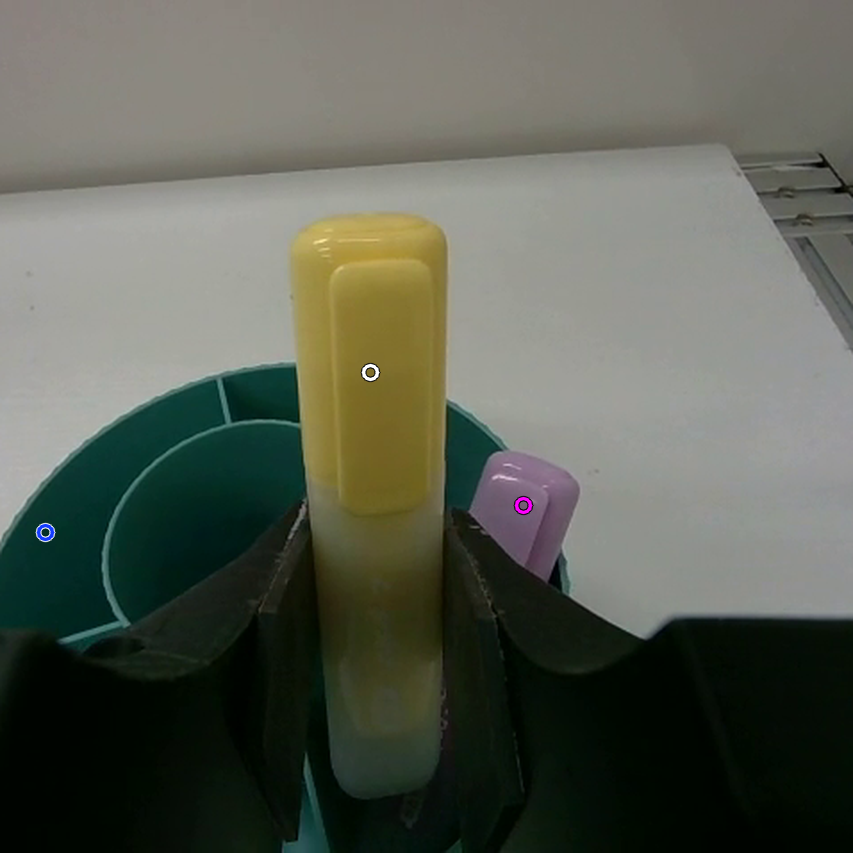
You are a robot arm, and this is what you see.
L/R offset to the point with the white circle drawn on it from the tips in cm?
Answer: Left 0.1 cm.
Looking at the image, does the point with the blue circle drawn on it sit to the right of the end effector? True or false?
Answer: False.
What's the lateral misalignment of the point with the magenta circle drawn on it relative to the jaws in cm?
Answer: Right 3.1 cm.
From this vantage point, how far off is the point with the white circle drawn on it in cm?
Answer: 10.2 cm.
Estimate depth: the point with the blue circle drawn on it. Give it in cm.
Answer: 19.6 cm.
